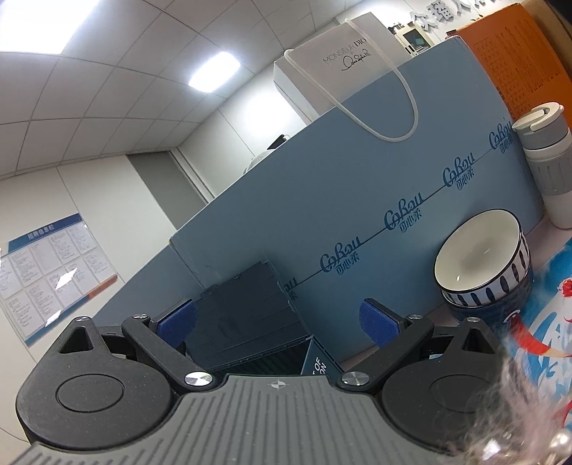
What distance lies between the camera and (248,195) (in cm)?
29.8

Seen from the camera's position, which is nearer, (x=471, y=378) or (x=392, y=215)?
(x=471, y=378)

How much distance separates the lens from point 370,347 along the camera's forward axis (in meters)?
0.329

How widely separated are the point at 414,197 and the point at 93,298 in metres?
2.457

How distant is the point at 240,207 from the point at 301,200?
7.0 cm

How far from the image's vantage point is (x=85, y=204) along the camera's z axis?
2.269 m

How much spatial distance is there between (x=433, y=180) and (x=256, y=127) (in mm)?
3907

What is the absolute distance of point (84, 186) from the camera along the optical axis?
2351 millimetres

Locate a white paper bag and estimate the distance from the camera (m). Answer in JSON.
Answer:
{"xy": [332, 68], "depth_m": 0.259}

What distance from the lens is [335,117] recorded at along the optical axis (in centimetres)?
25.9

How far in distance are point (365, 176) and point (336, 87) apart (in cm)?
10.8

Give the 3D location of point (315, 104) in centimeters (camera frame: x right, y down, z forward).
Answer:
(4.5, -15.0, 27.3)

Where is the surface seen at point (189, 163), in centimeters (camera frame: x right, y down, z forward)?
(-146.0, -125.1, 421.6)

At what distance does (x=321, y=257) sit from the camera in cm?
30.1

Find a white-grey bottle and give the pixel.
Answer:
[547,161]

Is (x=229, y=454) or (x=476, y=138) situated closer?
(x=229, y=454)

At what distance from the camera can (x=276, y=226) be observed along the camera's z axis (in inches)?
11.85

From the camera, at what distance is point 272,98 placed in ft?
11.850

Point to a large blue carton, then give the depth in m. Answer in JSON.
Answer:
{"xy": [357, 200], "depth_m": 0.278}

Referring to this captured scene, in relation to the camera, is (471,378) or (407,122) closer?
(471,378)
